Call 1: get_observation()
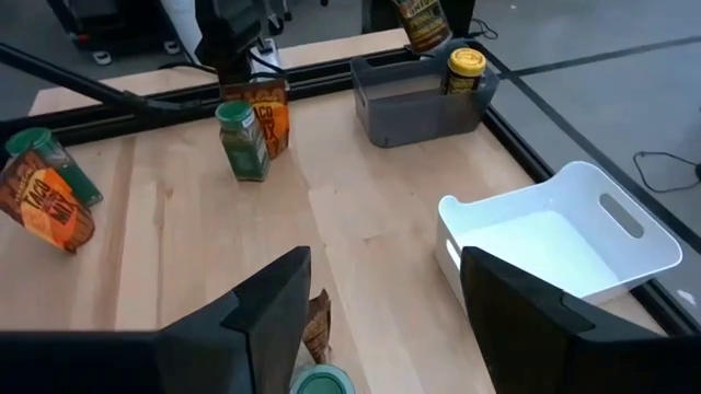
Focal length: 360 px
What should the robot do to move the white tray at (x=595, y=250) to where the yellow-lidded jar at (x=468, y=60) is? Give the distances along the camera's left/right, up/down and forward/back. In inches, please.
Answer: 4.8 in left, 9.7 in up and 2.9 in forward
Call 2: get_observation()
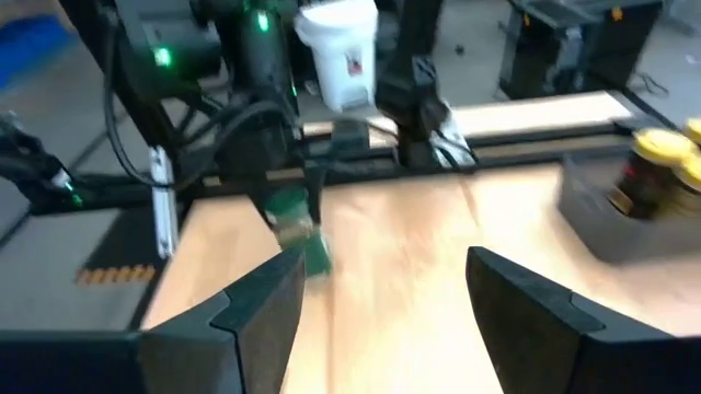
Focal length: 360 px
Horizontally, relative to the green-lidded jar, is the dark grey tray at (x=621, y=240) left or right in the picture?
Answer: Right
